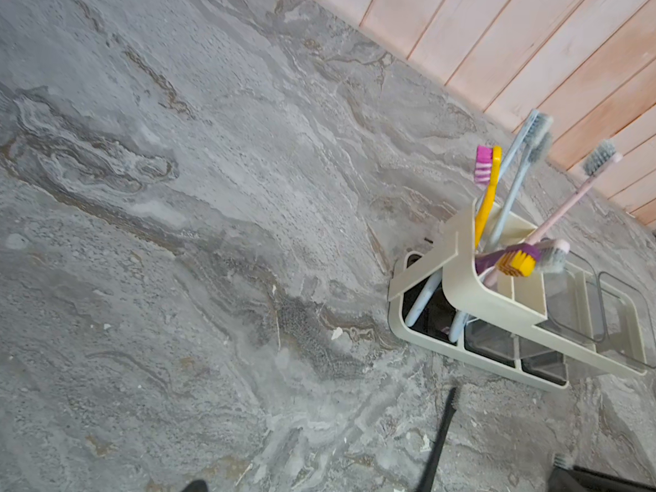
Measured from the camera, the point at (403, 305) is 0.324 metres away.
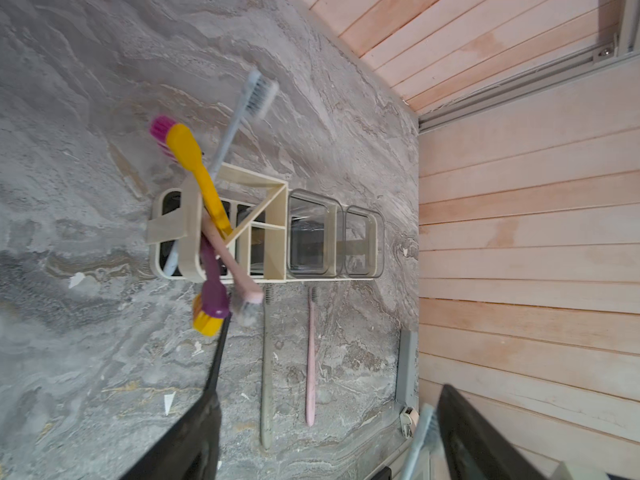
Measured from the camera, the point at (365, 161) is 0.505 metres away.
